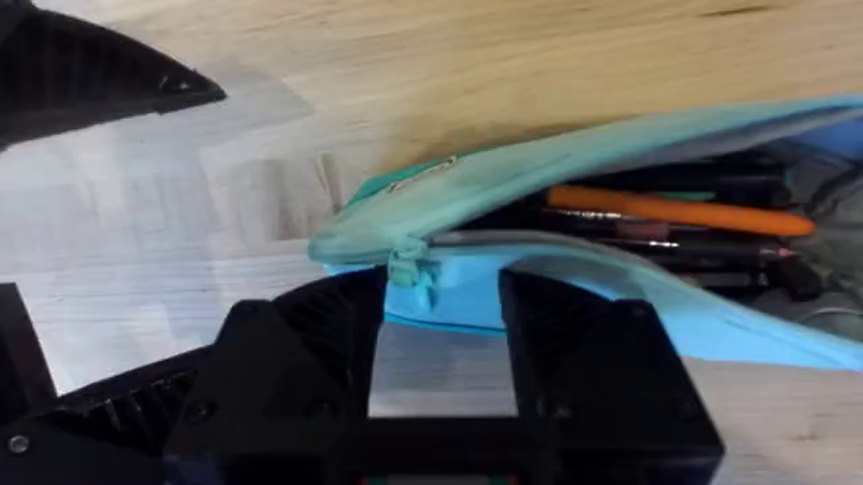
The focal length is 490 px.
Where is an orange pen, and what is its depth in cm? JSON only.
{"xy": [681, 212], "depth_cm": 20.8}
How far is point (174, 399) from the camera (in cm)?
17.6
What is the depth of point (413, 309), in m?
0.235
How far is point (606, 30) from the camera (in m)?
0.246
